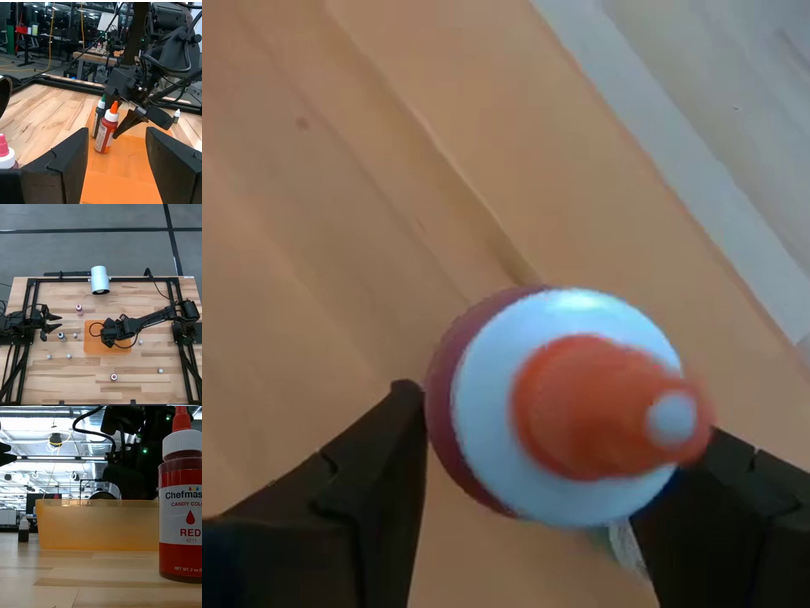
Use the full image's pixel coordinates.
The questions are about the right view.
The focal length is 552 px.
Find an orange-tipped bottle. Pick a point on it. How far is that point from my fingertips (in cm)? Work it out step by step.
Where the fingertips would meet: pixel (519, 401), depth ≈ 10.9 cm
Orange-tipped bottle: pixel (574, 406), depth ≈ 6.2 cm
Forward = object depth - fingertip depth = 6.2 - 10.9 = -4.7 cm
Right of the fingertips ≈ 0.2 cm
Down from the fingertips ≈ -0.7 cm
Distance = √(forward² + right² + down²) = √((-4.7)² + 0.2² + (-0.7)²) = 4.8 cm
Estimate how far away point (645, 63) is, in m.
0.183
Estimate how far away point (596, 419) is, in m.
0.060
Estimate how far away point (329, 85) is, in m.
0.163
